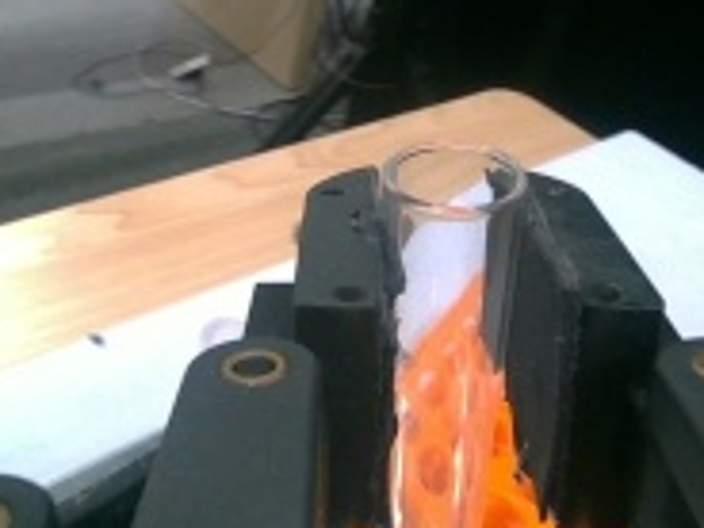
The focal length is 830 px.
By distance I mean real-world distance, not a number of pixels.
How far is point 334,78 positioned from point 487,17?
31.0 cm

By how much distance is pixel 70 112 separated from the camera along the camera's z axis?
5.605 ft

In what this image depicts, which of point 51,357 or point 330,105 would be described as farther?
point 330,105

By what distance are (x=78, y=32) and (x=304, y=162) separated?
1676 mm

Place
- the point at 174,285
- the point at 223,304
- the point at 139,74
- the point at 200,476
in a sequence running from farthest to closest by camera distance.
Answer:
the point at 139,74, the point at 174,285, the point at 223,304, the point at 200,476

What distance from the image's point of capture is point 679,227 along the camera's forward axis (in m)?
0.473

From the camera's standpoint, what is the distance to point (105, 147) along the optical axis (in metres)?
1.637

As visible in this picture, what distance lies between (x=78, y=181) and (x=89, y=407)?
132.8cm

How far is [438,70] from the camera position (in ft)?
4.759

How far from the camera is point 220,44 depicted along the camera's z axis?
200.7 centimetres

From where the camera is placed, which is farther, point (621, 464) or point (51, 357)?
point (51, 357)

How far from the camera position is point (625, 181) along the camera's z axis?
1.652 feet

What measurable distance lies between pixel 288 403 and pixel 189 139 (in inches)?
66.45

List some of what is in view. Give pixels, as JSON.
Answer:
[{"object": "clear uncapped tube", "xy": [449, 346]}]

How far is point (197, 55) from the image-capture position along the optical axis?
196.2cm

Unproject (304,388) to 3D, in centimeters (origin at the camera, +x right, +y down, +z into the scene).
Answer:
(-0.4, 1.0, 7.1)

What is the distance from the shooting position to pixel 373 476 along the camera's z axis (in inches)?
3.35

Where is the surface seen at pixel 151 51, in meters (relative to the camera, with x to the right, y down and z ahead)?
(-0.479, -0.508, 1.964)
